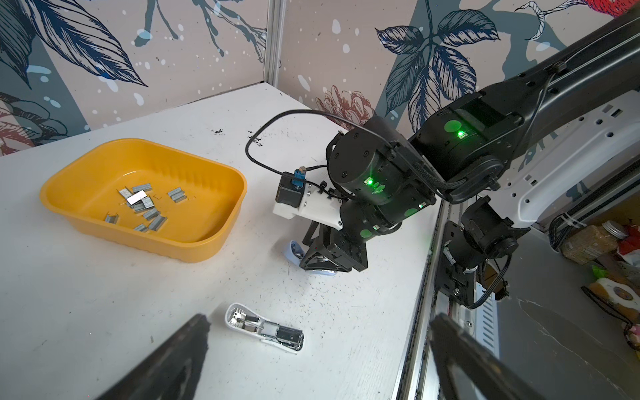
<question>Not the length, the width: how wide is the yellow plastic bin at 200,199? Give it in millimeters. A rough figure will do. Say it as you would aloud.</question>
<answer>One hundred seventy-four millimetres</answer>
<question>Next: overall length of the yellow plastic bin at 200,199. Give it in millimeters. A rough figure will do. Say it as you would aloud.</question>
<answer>Two hundred forty-nine millimetres</answer>
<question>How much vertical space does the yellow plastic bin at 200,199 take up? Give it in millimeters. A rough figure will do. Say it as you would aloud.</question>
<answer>Sixty-seven millimetres</answer>
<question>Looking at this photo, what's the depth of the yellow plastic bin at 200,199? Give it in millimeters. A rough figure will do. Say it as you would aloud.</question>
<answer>Four hundred twenty-two millimetres</answer>
